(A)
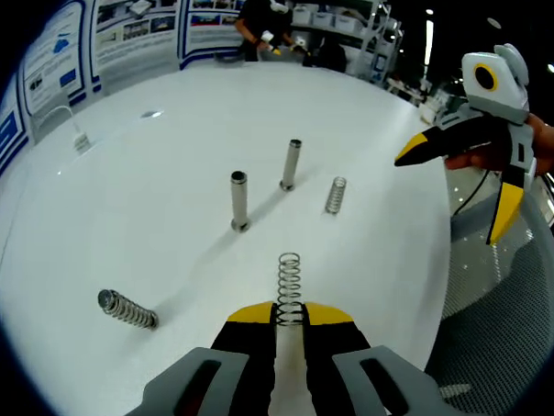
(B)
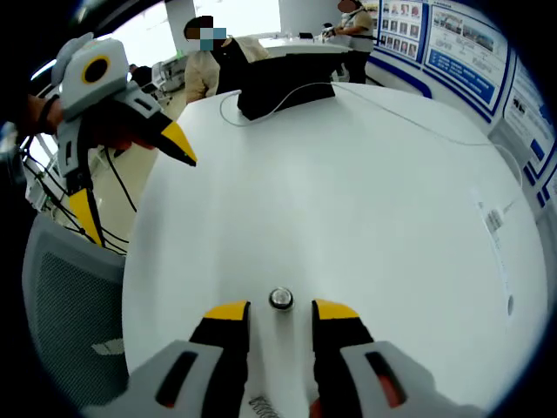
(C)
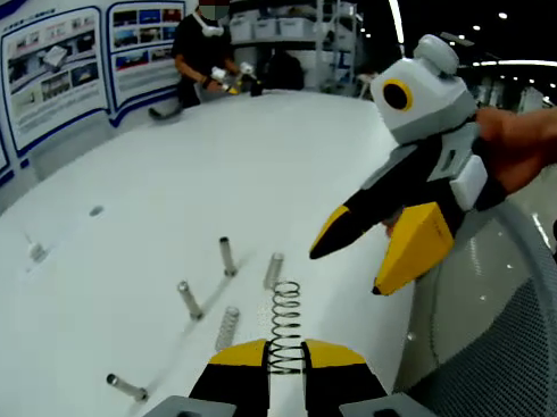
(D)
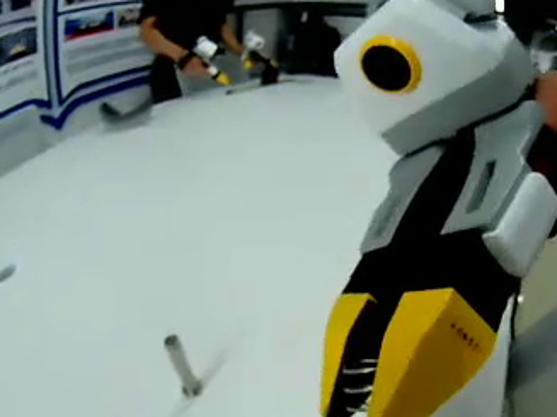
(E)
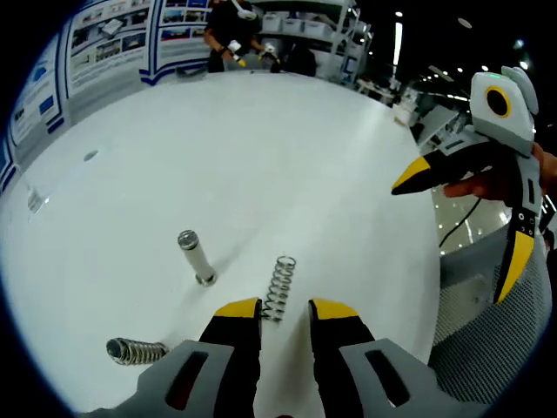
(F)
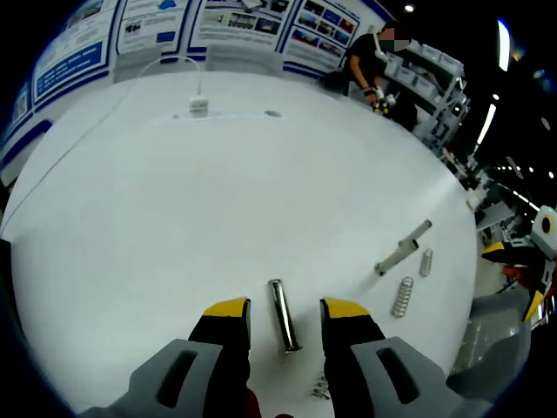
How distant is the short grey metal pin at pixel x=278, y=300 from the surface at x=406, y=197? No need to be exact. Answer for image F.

approx 36 centimetres

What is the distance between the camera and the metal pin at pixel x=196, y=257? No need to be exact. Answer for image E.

Its depth is about 9 centimetres.

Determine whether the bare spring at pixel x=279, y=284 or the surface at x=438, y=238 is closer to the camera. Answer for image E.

Looks like the bare spring at pixel x=279, y=284.

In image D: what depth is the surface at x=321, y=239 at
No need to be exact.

Somewhere near 43 centimetres.

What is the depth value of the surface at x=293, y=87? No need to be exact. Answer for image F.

Approximately 71 centimetres.

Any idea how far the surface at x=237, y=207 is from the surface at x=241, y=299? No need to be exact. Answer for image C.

19 centimetres or so.

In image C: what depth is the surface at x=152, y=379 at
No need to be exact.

Roughly 18 centimetres.

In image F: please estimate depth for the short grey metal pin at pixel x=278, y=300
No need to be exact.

Depth: 13 centimetres.

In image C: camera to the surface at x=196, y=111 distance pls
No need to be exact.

Approximately 113 centimetres.

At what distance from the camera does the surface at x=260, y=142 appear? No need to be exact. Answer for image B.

It's about 27 centimetres away.

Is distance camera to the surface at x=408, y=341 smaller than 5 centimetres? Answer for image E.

No.

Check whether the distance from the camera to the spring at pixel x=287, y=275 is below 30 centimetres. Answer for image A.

Yes.

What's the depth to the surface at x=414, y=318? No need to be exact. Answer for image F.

16 centimetres from the camera.

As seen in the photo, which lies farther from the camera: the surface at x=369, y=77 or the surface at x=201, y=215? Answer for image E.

The surface at x=369, y=77.

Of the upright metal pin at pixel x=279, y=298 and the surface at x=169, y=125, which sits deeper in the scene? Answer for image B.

It would be the surface at x=169, y=125.

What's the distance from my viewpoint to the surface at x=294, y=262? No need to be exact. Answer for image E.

The surface at x=294, y=262 sits about 15 centimetres away.

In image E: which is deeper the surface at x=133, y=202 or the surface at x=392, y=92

The surface at x=392, y=92 is deeper.

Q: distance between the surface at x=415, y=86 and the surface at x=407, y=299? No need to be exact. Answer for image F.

Around 273 centimetres, point to point.

